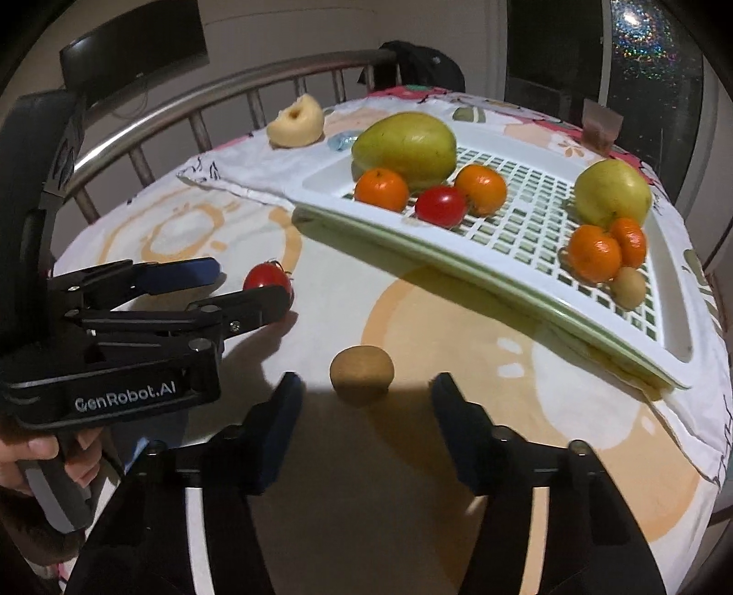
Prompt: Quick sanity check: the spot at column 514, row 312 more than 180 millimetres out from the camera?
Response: No

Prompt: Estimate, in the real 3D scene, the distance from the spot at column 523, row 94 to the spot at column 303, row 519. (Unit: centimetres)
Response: 232.4 centimetres

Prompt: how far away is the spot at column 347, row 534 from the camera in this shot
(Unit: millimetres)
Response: 86 millimetres

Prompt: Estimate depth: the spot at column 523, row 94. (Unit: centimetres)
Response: 133.4 centimetres

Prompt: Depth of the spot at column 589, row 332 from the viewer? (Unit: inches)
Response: 3.9 inches

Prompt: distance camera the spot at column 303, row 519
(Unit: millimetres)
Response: 90 millimetres

